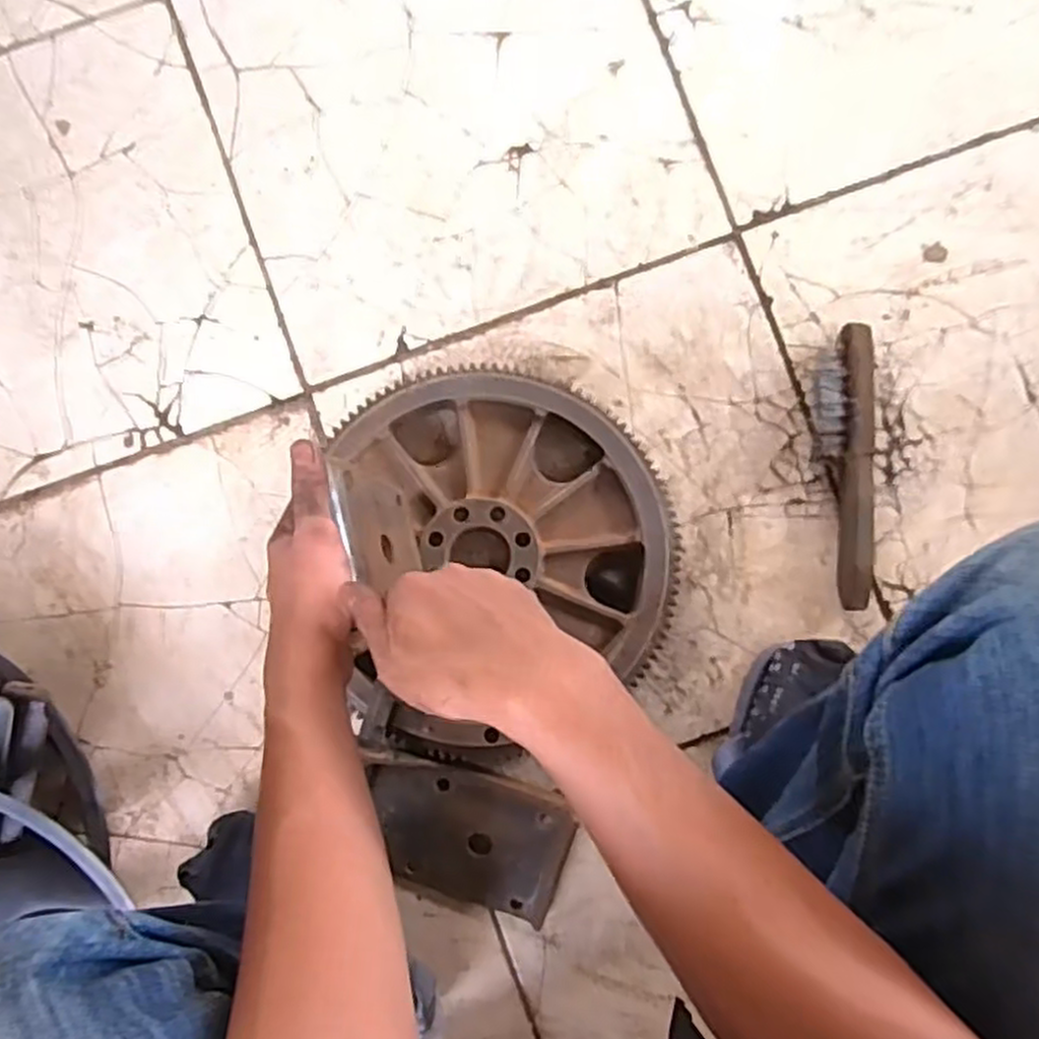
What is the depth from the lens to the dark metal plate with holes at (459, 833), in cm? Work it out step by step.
Edges: (366, 773), (575, 836)
True size across the view ~ 18.4 cm
Apparent size = sqrt((575 - 366)**2 + (836 - 773)**2) = 218 px
Focal length ~ 790 px
Distance = focal length * true size / apparent size = 790 * 18.4 / 218 = 66.7 cm
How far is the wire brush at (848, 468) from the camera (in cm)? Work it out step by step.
Edges: (848, 323), (846, 611)
True size across the view ~ 24.4 cm
Apparent size = sqrt((848 - 846)**2 + (611 - 323)**2) = 288 px
Distance = focal length * true size / apparent size = 790 * 24.4 / 288 = 66.9 cm
